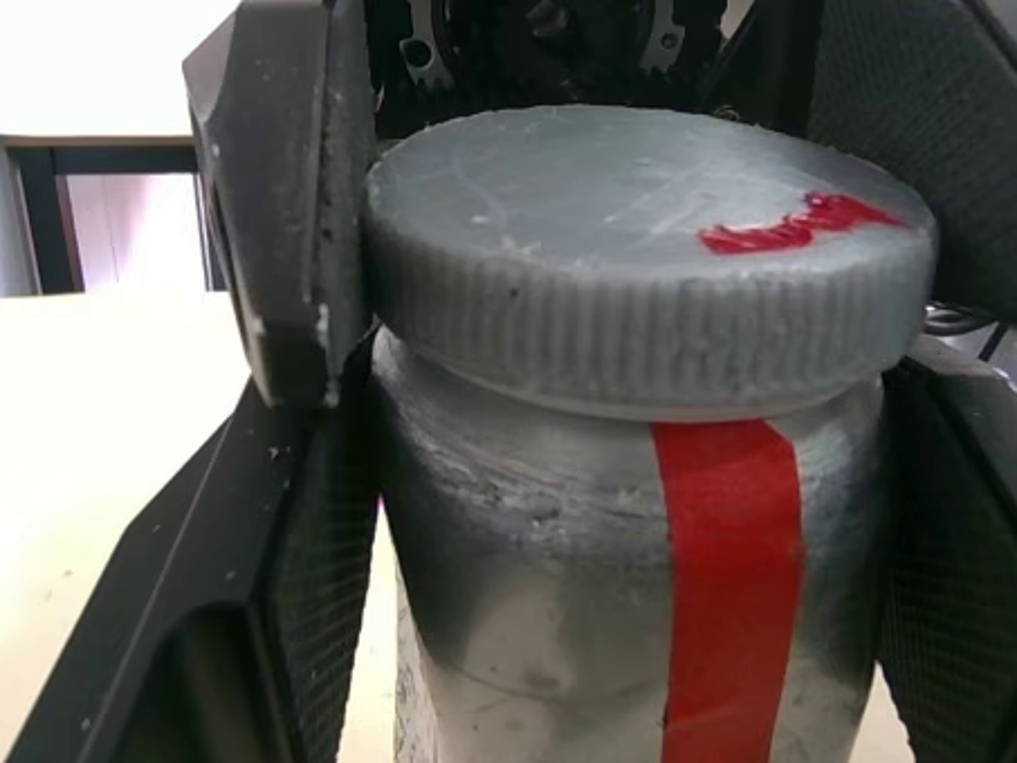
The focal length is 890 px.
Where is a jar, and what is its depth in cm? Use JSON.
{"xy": [656, 642], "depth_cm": 6.7}
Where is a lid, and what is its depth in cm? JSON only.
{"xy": [640, 252], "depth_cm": 6.1}
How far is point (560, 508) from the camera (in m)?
0.065
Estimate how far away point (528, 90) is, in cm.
12.1
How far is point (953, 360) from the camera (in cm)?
7.9
